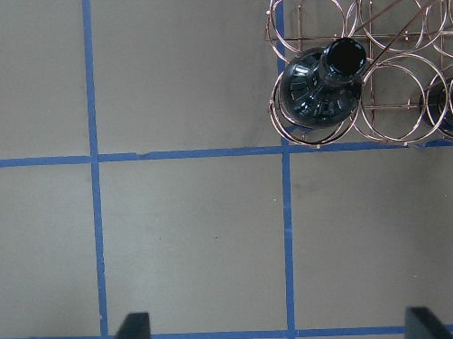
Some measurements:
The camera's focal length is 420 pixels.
Find the depth of the bottle located at x=333, y=72.
1: 271 mm
2: 149 mm
1
What two moves in the plane normal to the approach direction would put the TCP in line with the bottle located at x=333, y=72?
1: 46 mm to the right, 108 mm up
2: 46 mm to the right, 108 mm down
3: 46 mm to the left, 108 mm up
4: 46 mm to the left, 108 mm down
1
